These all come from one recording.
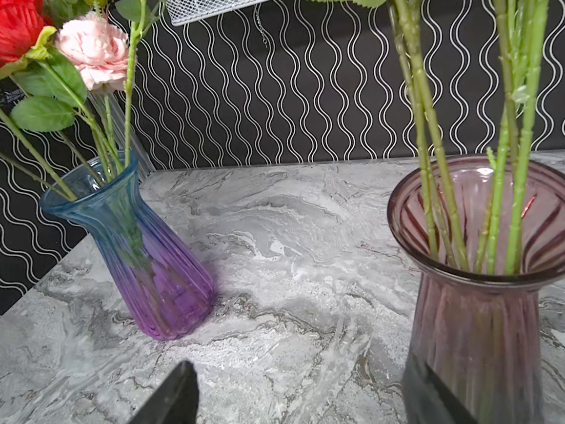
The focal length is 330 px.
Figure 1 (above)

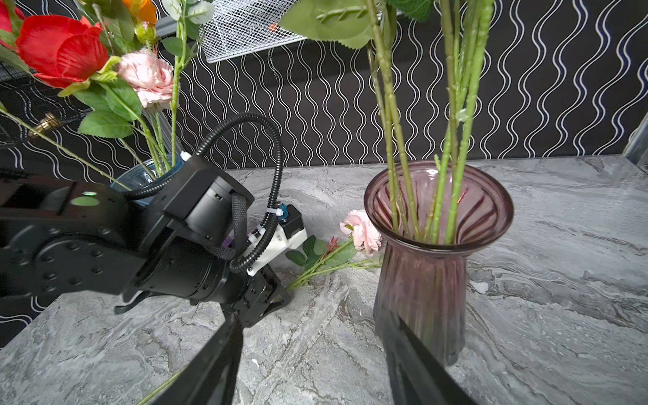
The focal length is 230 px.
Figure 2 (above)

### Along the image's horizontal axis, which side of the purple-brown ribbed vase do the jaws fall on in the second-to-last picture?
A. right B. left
A.

